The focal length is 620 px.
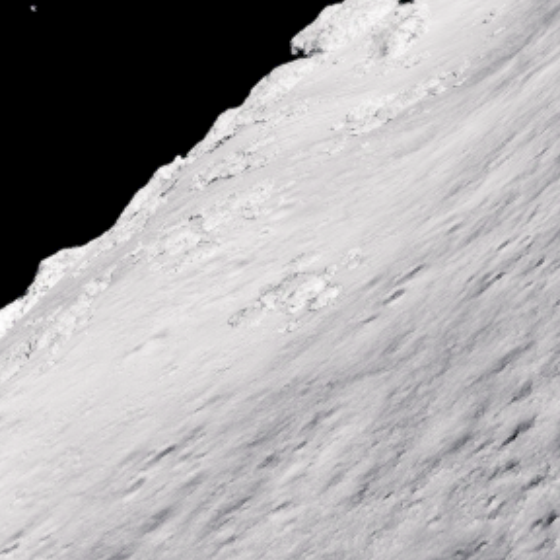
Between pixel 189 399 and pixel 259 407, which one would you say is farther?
pixel 189 399

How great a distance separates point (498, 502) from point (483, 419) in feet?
6.81

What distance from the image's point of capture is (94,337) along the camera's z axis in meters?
31.2

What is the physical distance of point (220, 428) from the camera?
18536 millimetres

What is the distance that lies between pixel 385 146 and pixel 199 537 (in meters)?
22.5

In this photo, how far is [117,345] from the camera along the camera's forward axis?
95.2ft

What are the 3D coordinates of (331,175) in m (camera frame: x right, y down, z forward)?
(2.76, -5.59, 32.10)

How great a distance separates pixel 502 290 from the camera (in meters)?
14.5

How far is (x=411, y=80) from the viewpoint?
4495 cm

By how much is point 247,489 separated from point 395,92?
33888mm

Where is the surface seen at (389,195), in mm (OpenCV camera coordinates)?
(4804, -3763, 26441)

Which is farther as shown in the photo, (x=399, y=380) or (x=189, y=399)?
(x=189, y=399)

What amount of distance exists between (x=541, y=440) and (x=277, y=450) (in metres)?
7.27

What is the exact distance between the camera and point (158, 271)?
3353cm

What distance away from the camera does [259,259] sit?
28.2m

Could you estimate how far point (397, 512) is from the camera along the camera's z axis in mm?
10950

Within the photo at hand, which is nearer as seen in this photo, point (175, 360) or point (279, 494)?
point (279, 494)

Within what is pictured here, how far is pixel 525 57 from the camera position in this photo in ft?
103

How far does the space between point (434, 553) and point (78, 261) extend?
144ft

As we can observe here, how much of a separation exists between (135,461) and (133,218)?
28767 mm

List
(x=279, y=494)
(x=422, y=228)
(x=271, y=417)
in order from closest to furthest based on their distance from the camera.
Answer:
(x=279, y=494) → (x=271, y=417) → (x=422, y=228)

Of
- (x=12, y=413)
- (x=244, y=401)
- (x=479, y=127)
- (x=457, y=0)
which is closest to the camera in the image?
(x=244, y=401)

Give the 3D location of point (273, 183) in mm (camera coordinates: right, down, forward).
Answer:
(-312, -5577, 34692)
